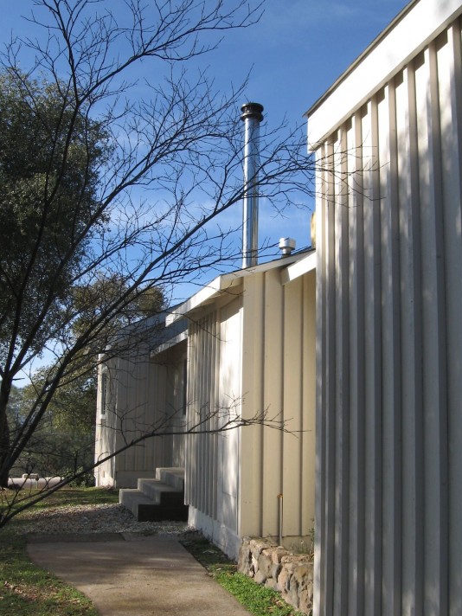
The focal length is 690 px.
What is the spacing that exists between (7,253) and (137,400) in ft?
35.5

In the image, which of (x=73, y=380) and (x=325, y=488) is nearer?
(x=73, y=380)

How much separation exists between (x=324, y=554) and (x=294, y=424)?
111 inches

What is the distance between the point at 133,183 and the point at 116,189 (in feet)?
0.34

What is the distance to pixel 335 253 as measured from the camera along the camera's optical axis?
4.58 metres

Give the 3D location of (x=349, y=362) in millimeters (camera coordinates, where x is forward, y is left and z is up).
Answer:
(4259, -730, -339)

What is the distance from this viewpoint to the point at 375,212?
156 inches

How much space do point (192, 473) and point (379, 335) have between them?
6003mm

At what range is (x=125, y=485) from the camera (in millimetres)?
14444

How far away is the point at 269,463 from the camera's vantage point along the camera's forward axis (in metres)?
7.06

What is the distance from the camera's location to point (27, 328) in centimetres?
431

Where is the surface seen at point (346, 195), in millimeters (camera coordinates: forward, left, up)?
(4379, -733, 711)

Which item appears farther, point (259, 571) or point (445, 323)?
point (259, 571)

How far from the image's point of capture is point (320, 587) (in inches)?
172

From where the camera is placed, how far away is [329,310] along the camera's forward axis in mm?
4502

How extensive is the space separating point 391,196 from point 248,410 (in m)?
3.81

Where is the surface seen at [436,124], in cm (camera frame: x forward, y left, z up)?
(344, -102, 91)

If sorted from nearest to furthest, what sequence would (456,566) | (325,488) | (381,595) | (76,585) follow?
(456,566) < (381,595) < (325,488) < (76,585)

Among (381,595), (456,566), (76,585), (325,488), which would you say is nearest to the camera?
(456,566)

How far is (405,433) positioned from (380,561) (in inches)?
28.8

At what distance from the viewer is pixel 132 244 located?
10.9ft

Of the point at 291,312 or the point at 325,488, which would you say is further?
the point at 291,312

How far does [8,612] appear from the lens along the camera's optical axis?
541 cm
